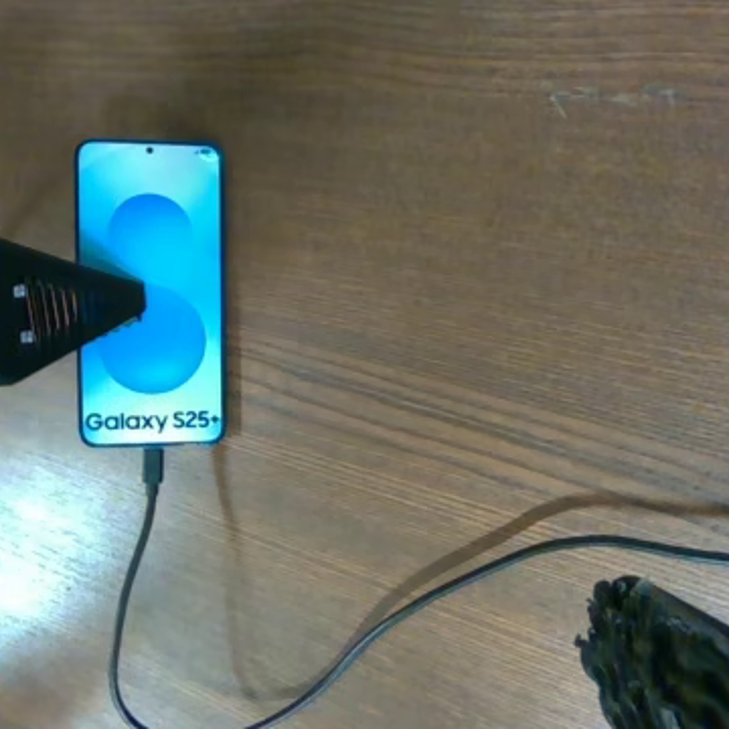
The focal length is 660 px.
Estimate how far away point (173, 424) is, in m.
0.34
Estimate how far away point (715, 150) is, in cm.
25.7
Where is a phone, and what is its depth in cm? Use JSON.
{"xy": [150, 233], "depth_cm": 34.3}
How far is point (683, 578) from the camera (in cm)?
26.6
